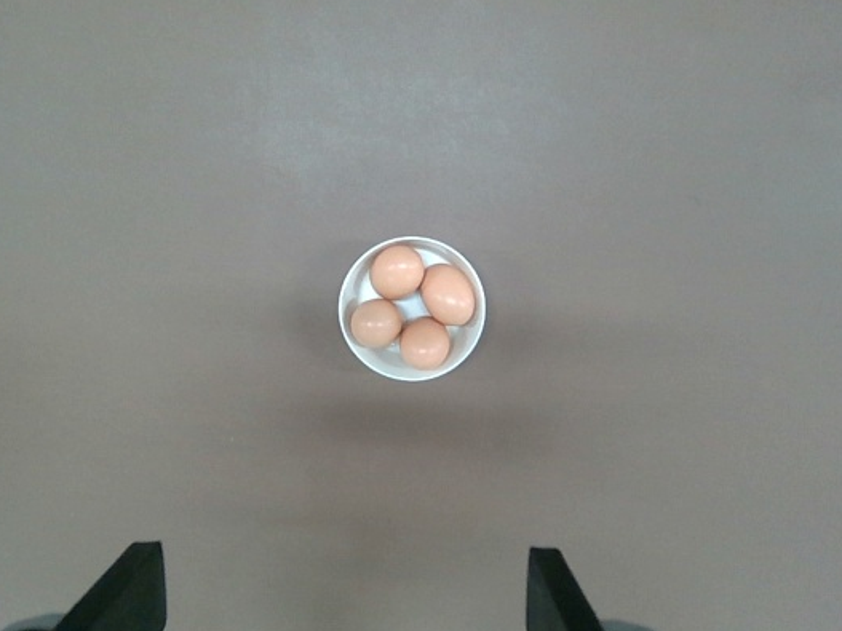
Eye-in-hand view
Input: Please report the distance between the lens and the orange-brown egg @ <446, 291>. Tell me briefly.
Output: The distance from the camera to the orange-brown egg @ <446, 291> is 50.2 centimetres.
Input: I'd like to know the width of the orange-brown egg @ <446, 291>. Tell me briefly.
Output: The real-world width of the orange-brown egg @ <446, 291> is close to 4.0 centimetres.
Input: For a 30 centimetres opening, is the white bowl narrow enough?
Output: yes
